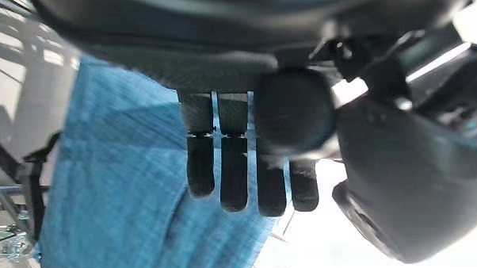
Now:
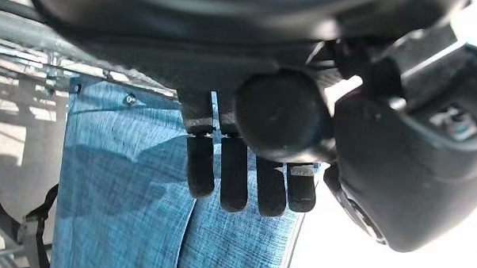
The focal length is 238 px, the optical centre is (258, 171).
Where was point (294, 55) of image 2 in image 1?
on the gripper
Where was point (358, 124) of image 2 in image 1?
on the gripper
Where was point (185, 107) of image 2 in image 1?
on the gripper
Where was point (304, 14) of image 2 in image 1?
on the gripper
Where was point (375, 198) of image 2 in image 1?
on the gripper
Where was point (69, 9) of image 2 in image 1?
on the gripper
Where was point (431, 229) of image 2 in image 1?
on the gripper
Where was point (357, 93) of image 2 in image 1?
on the gripper
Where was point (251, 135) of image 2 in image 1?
on the gripper
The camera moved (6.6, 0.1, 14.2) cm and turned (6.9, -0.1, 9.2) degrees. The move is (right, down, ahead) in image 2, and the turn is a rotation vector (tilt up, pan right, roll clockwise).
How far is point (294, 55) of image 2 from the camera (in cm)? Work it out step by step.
Same point in image 1: it moves with the camera, so can't triangulate
Depth ~ 6.0 cm
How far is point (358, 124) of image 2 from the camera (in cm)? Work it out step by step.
Same point in image 1: it moves with the camera, so can't triangulate
Depth ~ 6.3 cm
